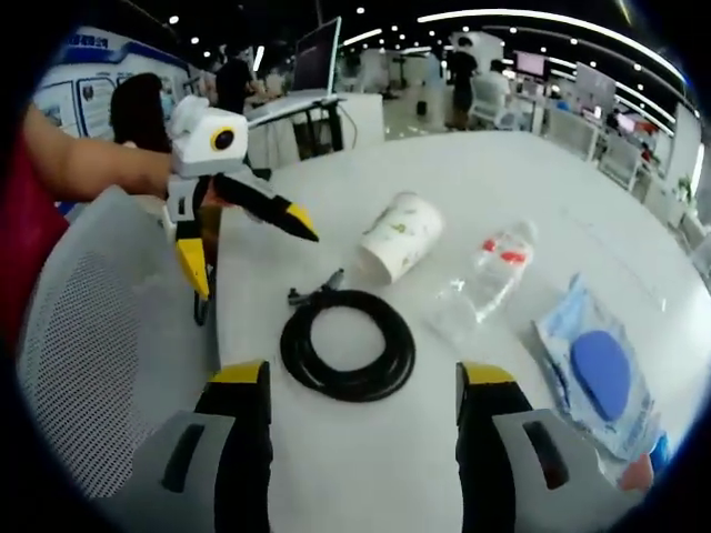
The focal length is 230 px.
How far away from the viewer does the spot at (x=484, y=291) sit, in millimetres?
168 mm.
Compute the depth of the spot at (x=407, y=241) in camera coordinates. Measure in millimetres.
About 212 mm from the camera.
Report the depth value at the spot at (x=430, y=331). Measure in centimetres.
19.8 cm or so.
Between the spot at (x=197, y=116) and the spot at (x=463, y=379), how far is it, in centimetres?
Just about 28.8 cm.
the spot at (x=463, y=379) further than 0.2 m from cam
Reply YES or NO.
NO
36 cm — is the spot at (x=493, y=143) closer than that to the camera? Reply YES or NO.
NO
